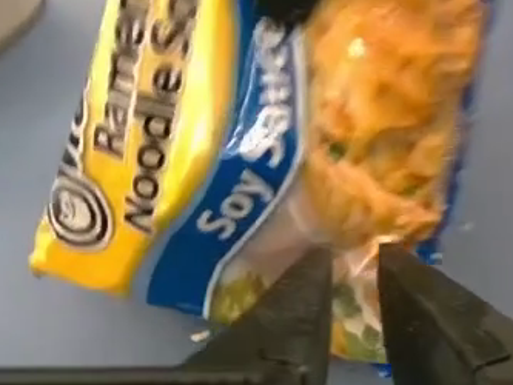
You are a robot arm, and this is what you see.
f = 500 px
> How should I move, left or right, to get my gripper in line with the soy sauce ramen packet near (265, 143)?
left
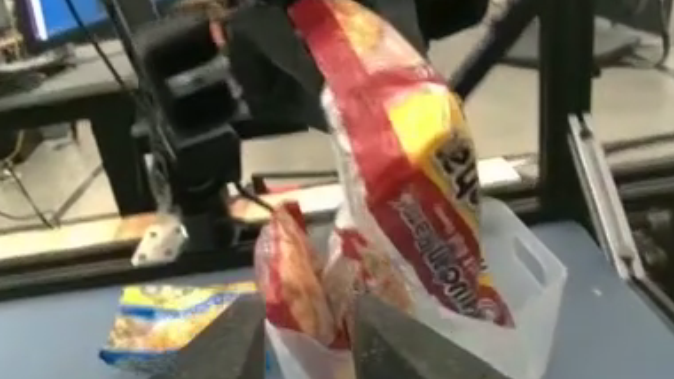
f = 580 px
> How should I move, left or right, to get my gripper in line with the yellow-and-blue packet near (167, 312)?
left
